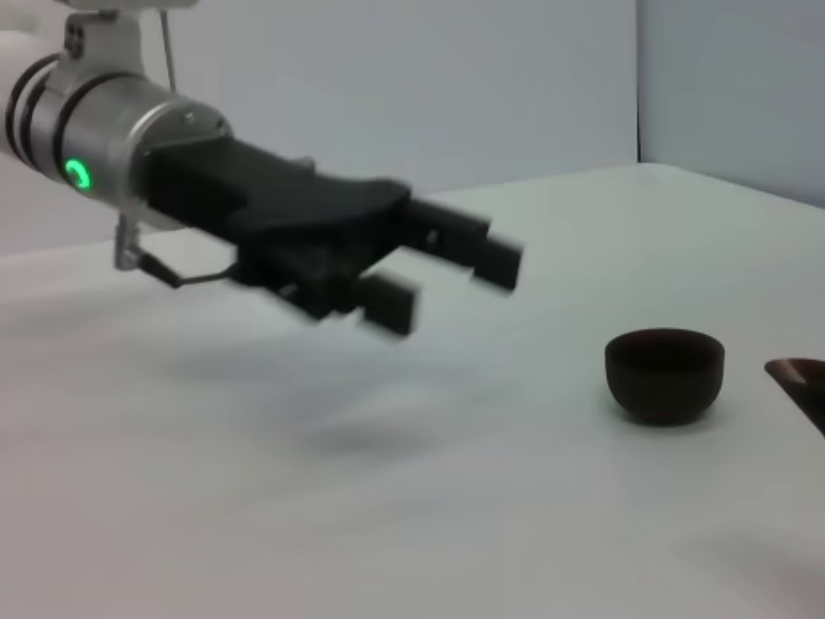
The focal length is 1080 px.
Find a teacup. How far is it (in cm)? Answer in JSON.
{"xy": [666, 374], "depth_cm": 44.4}
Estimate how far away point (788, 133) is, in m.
0.85
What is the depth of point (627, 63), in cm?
97.7
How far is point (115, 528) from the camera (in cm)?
39.8
